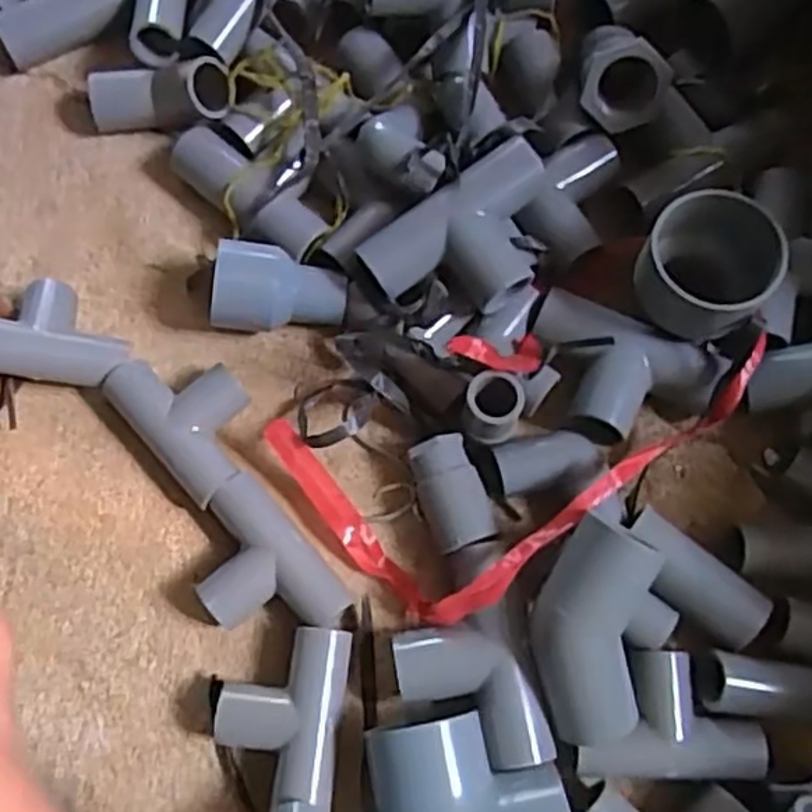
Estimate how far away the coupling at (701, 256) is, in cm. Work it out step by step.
Opposite edges: (635, 265), (788, 265)
True size ≈ 7.8 cm
Size in pixels = 788 − 635 = 153 px
Focal length ≈ 840 px
Depth = focal length × true size / size in pixels = 840 × 7.8 / 153 = 42.8 cm
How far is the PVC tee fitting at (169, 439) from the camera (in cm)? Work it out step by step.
Opposite edges: (129, 359), (229, 478)
True size ≈ 8.3 cm
Size in pixels = √((229 − 129)² + (478 − 359)²) = 155 px
Depth = focal length × true size / size in pixels = 840 × 8.3 / 155 = 45.0 cm
